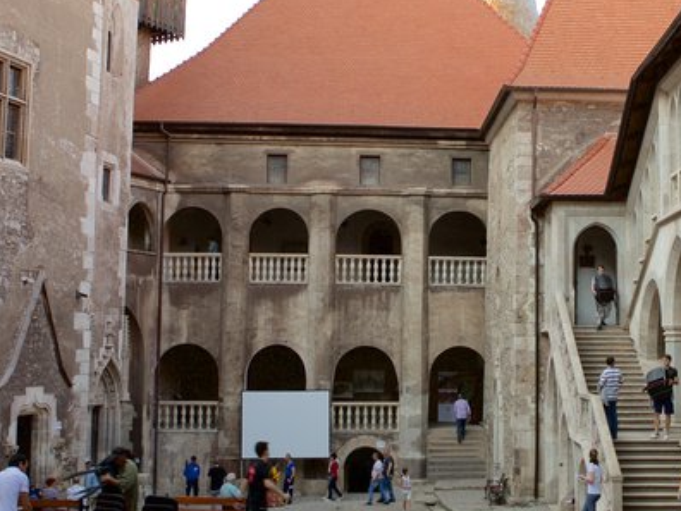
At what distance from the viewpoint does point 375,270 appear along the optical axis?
1503 inches

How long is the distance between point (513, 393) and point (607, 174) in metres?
5.99

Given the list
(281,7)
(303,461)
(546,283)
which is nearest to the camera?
(546,283)

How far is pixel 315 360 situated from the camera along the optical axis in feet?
123

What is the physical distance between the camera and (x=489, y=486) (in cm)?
3304

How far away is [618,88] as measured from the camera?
3212cm

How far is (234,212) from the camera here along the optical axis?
1512 inches

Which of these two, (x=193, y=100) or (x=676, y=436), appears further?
(x=193, y=100)

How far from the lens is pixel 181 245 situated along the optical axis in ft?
136

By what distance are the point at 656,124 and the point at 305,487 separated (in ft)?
49.8

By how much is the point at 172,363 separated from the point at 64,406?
15898mm

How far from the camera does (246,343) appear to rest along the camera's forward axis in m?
37.5

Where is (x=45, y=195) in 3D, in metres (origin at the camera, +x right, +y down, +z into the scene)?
(-5.22, -1.10, 23.96)

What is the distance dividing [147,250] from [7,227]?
1544cm

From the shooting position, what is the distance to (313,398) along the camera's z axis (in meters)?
35.6

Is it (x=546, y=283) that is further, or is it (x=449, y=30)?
(x=449, y=30)

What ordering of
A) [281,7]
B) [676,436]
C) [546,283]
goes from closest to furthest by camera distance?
[676,436]
[546,283]
[281,7]

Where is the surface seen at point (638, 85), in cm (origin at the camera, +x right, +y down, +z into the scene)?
(610, -348, 2598)

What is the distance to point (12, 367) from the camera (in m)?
22.8

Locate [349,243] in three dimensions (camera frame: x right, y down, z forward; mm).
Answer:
(337, -399, 42142)

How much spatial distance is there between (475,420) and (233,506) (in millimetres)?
15285

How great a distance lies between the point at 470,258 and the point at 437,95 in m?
5.44
